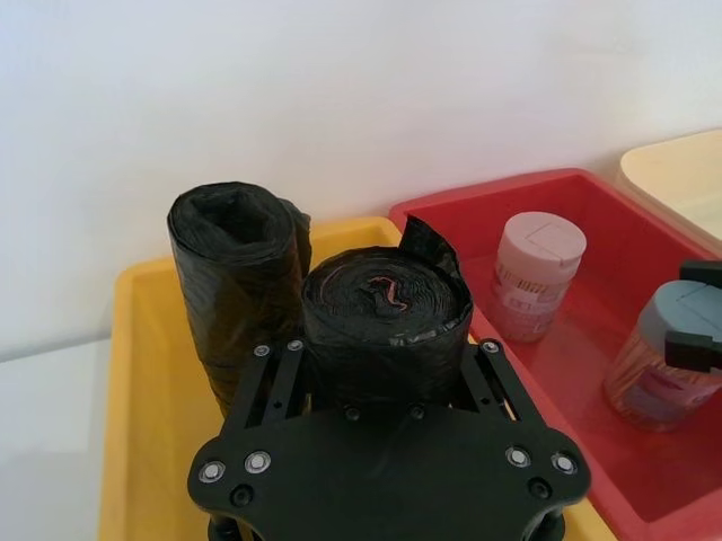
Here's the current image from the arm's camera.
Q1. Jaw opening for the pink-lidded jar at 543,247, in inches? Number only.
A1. 1.9

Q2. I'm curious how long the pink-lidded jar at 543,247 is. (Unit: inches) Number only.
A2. 3.7

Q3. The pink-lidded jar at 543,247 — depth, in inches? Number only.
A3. 11.1

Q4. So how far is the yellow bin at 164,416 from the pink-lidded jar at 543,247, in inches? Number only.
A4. 10.0

